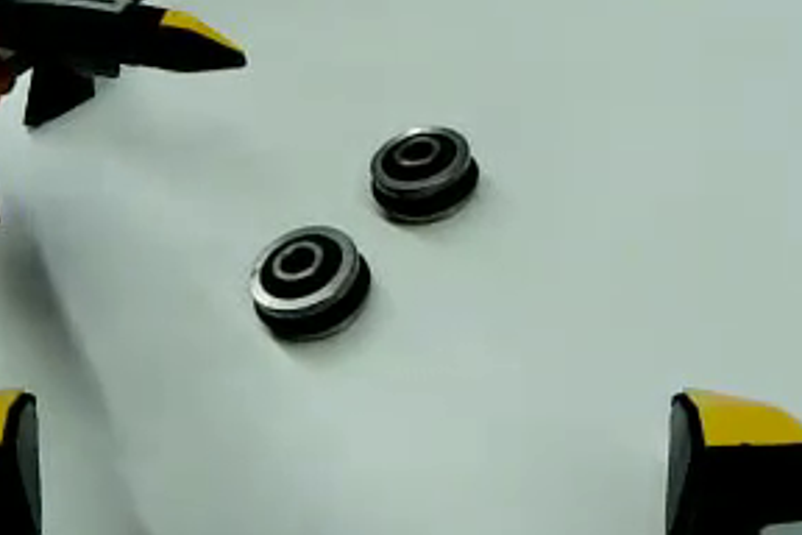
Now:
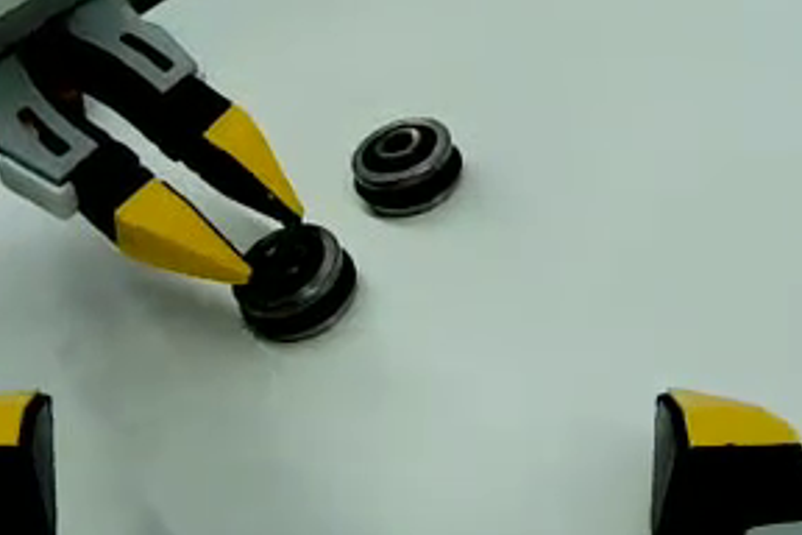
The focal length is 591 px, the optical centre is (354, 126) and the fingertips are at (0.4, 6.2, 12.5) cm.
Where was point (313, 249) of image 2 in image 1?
[329, 252]
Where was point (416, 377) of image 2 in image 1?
[428, 382]
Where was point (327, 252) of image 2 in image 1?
[344, 255]
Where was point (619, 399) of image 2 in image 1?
[627, 407]
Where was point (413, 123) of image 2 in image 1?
[432, 133]
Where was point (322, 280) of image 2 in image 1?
[339, 283]
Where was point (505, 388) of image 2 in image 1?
[516, 395]
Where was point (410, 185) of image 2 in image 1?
[428, 194]
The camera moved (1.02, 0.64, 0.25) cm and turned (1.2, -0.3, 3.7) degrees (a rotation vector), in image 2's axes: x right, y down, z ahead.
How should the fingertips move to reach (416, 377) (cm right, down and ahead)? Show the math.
Same point in image 1: (428, 382)
Lens distortion: too large to triangulate
Estimated depth ≈ 16.4 cm
Right of the camera ≈ 1.9 cm
Down from the camera ≈ 7.5 cm
From the fingertips = (right, down, depth) - fingertips = (1.9, 7.5, 16.4) - (0.4, 6.2, 12.5) = (1.5, 1.3, 3.9) cm
Between the fingers? no
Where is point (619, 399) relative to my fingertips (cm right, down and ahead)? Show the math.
Same point in image 1: (627, 407)
Lens distortion: too large to triangulate
Estimated depth ≈ 13.2 cm
Right of the camera ≈ 7.0 cm
Down from the camera ≈ 7.2 cm
From the fingertips = (right, down, depth) - fingertips = (7.0, 7.2, 13.2) - (0.4, 6.2, 12.5) = (6.6, 1.0, 0.7) cm
Between the fingers? no
